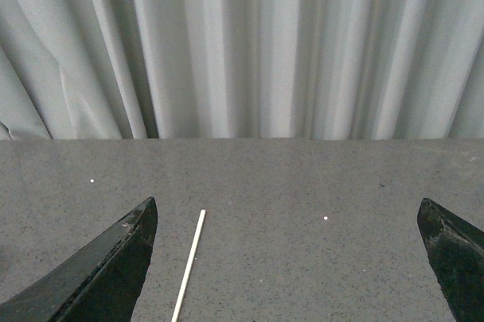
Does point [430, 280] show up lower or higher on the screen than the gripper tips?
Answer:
lower
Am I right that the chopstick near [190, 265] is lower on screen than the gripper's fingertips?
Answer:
yes
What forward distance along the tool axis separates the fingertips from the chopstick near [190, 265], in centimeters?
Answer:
about 19.6 cm
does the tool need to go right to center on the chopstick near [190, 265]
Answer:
no
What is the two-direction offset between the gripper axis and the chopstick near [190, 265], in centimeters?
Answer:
9.3 cm to the left, then 28.4 cm down
